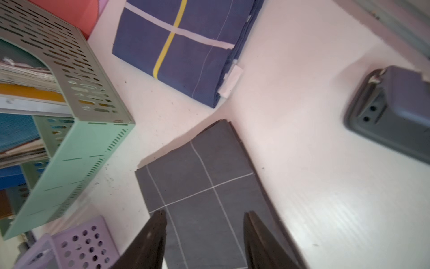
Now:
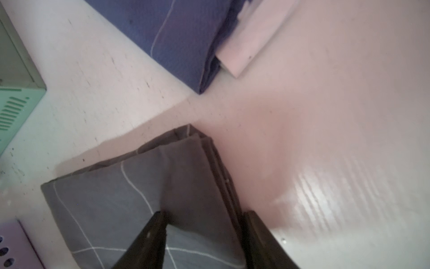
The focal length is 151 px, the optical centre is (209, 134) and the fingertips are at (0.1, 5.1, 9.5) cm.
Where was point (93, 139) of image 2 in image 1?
[160, 144]
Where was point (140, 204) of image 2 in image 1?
[198, 163]
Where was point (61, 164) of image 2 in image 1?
[141, 163]
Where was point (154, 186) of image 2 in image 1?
[207, 150]
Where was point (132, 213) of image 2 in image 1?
[193, 171]
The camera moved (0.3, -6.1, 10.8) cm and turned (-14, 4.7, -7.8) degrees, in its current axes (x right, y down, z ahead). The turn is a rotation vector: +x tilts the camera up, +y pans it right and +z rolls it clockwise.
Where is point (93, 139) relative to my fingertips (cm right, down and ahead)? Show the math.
Match in image 1: (160, 144)
Lens distortion: small
Corrected for the turn = (160, 144) rotated by (14, -4.7, 7.8) degrees = (146, 99)
Shift in x = 146 - 93 = 53 px
Pixels from centre = 146 - 209 = -63 px
Depth = (focal length * move right - pixels from centre * move ahead) / shift = (151 * 0.3 - (-63) * 10.8) / 53 = (45.3 - (-680.4)) / 53 = 725.7 / 53 = 13.7 cm
Right of the camera = (x - centre x) * depth / focal length = (93 - 209) * 13.7 / 151 = -10.5 cm
Down from the camera = (y - centre y) * depth / focal length = (139 - 134) * 13.7 / 151 = 0.5 cm
From the fingertips = (right, down, depth) - fingertips = (-10.5, 0.5, 13.7) - (0.1, 5.1, 9.5) = (-10.6, -4.6, 4.2) cm
Between the fingers? no
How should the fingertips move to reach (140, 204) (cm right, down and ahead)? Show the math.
Match in image 1: (198, 163)
Lens distortion: small
Corrected for the turn = (198, 163) rotated by (14, -4.7, 7.8) degrees = (184, 123)
Shift in y = 123 - 204 = -81 px
Pixels from centre = 123 - 134 = -11 px
Depth = (focal length * move down - pixels from centre * move ahead) / shift = (151 * (-6.1) - (-11) * 10.8) / (-81) = (-921.1 - (-118.8)) / (-81) = -802.3 / (-81) = 9.9 cm
Right of the camera ~ -4.5 cm
Down from the camera ~ 4.3 cm
From the fingertips = (right, down, depth) - fingertips = (-4.5, 4.3, 9.9) - (0.1, 5.1, 9.5) = (-4.6, -0.8, 0.4) cm
Between the fingers? maybe
